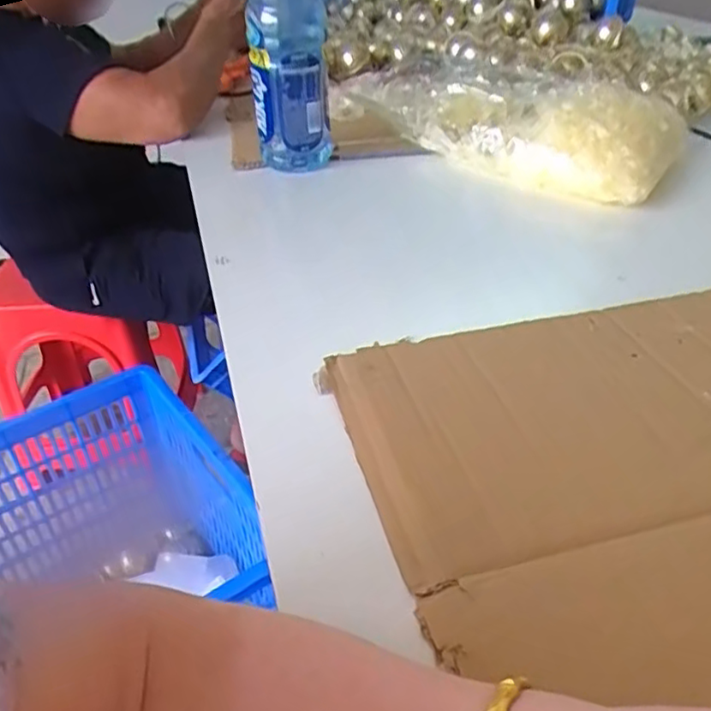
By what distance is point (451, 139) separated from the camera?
77.3 cm

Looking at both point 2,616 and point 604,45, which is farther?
point 604,45

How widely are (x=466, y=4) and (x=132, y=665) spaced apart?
1.28 m

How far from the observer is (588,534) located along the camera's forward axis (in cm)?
32.2

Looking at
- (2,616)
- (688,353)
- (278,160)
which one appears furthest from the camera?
(278,160)

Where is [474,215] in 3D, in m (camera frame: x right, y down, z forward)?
(0.149, -0.175, 0.787)

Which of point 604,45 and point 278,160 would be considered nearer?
point 278,160

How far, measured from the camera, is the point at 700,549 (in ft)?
1.03

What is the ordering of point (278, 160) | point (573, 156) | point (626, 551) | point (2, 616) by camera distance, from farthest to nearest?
point (278, 160), point (573, 156), point (626, 551), point (2, 616)

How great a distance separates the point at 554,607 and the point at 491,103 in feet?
2.07

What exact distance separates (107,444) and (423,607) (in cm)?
93.4

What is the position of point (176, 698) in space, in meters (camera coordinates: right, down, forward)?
(-0.061, 0.117, 0.215)

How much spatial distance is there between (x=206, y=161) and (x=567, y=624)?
2.238 ft

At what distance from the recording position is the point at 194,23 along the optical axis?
0.86 metres

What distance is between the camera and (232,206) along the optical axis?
746 millimetres

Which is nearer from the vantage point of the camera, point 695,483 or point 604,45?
point 695,483

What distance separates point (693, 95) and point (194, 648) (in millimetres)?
925

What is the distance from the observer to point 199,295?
43.27 inches

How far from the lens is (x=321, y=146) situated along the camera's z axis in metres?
0.76

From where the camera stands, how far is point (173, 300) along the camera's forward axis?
1.07 m

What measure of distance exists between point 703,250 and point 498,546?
0.66m

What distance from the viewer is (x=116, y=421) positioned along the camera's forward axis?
3.563ft

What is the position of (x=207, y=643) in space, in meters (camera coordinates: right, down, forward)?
(-0.053, 0.104, 0.228)
